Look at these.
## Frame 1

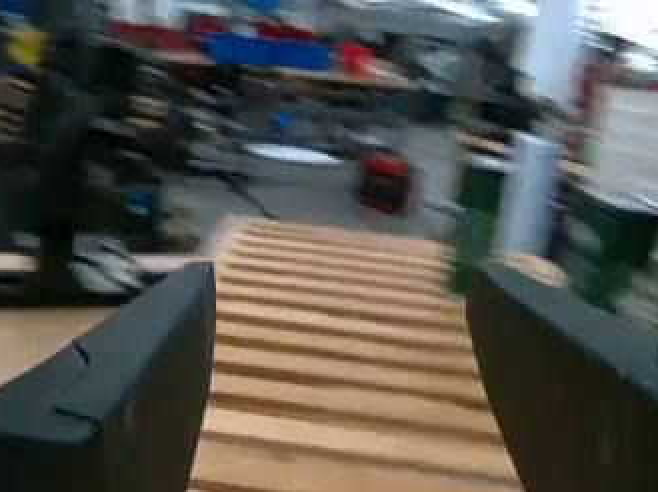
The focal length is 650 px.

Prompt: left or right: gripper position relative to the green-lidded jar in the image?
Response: left

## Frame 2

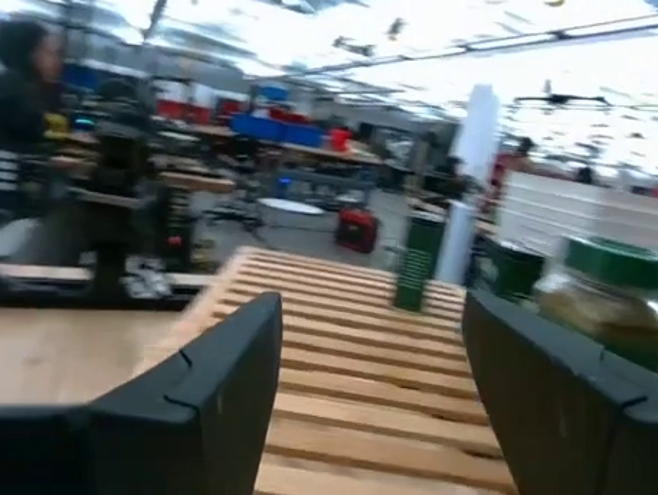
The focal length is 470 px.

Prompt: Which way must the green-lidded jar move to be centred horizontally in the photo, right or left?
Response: left

